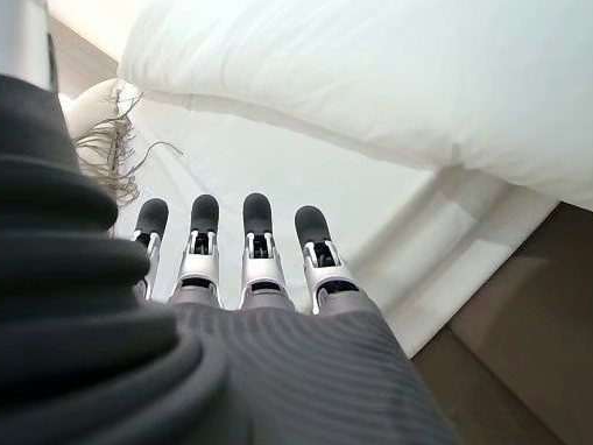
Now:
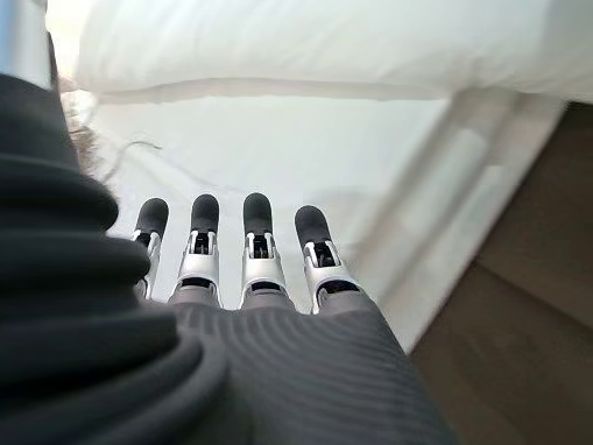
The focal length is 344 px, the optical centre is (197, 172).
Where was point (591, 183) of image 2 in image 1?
[569, 279]
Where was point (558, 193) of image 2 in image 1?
[535, 281]
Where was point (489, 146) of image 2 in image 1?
[476, 222]
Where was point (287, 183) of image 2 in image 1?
[276, 216]
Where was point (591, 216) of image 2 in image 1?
[561, 310]
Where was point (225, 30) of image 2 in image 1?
[248, 63]
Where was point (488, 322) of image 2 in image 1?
[439, 386]
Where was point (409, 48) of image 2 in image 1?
[400, 119]
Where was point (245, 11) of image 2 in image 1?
[267, 48]
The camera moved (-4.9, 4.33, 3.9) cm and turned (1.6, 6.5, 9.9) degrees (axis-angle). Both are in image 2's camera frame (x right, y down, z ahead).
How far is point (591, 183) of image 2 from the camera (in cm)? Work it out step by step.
Same point in image 1: (569, 279)
Lens distortion: too large to triangulate
Estimated depth ≈ 33.0 cm
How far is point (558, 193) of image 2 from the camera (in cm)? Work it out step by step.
Same point in image 1: (535, 281)
Lens distortion: too large to triangulate
Estimated depth ≈ 34.7 cm
